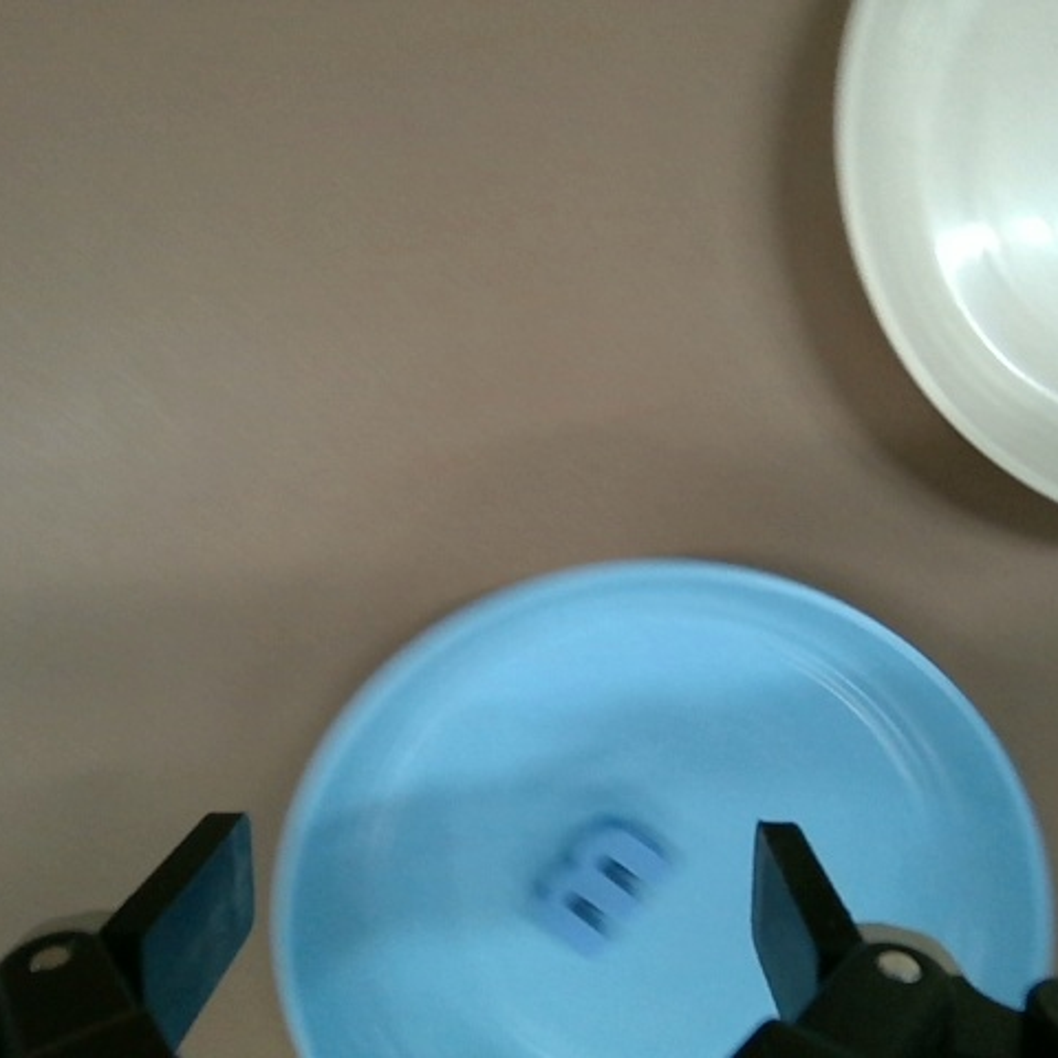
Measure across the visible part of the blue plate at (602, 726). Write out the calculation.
Actual size ≈ 18.4 cm
Opposite edges: (292, 810), (1030, 810)
Size in pixels = 1030 − 292 = 738 px
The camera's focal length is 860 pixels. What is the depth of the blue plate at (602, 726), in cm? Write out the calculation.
Depth = focal length × actual size / size in pixels = 860 × 18.4 / 738 = 21.4 cm
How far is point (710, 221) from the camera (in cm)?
22.3
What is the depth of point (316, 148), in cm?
22.3
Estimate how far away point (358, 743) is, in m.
0.219
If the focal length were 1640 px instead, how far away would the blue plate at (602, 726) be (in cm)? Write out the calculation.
Depth = focal length × actual size / size in pixels = 1640 × 18.4 / 738 = 40.9 cm
